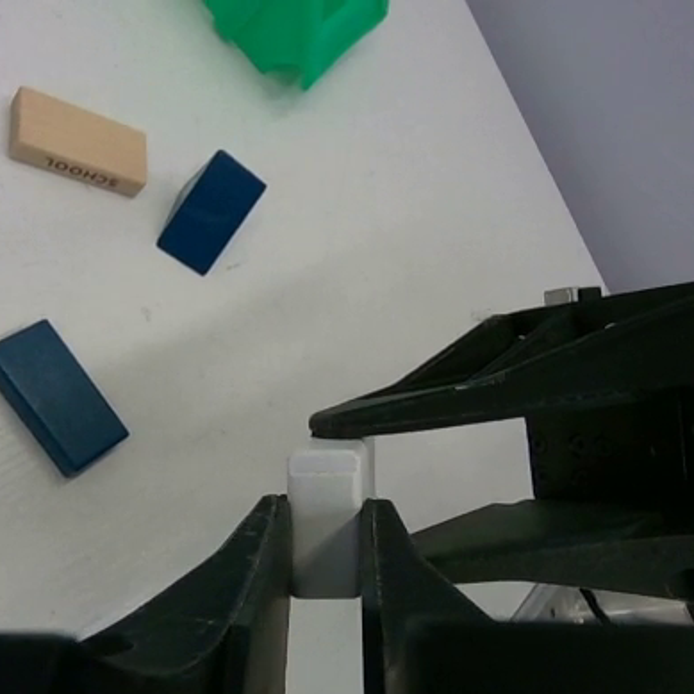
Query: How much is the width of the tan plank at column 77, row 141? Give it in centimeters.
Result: About 3.2 cm.
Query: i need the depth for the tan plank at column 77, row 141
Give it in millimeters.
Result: 322 mm from the camera.
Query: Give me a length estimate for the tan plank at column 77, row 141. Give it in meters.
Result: About 0.063 m, I think.
